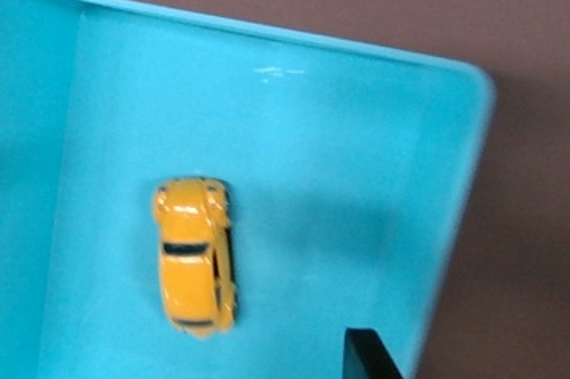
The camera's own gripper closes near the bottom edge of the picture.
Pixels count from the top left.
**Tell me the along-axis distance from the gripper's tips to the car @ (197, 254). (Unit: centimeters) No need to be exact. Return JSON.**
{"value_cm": 22}

